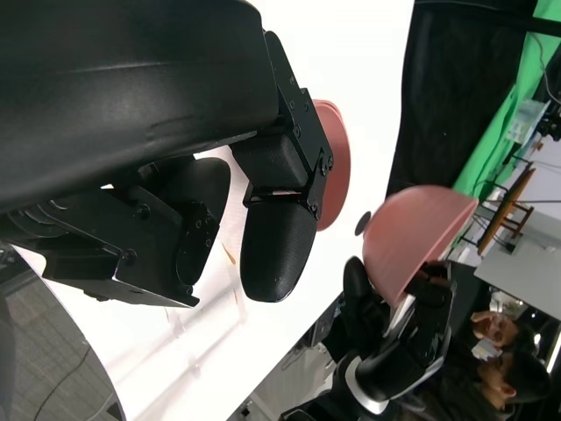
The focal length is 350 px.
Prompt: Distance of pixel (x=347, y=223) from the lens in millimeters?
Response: 658 millimetres

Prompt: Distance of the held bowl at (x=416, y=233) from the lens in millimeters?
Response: 276 millimetres

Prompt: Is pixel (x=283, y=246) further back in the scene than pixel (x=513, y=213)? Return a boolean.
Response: false

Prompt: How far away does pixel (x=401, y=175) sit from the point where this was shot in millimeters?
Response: 1043 millimetres

